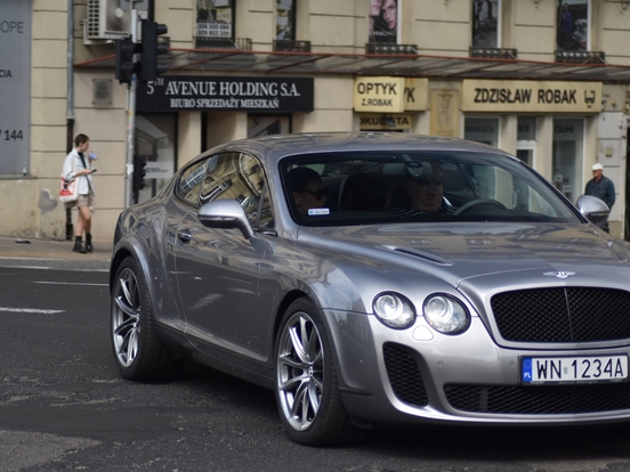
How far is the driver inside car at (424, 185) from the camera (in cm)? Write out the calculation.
Opposite edges: (387, 210), (453, 210)
Actual span ≈ 35.0 cm
Span in the image = 453 - 387 = 66 px
Focal length ≈ 1420 px
Distance from the camera = focal length * actual span / span in the image = 1420 * 35.0 / 66 = 753.0 cm
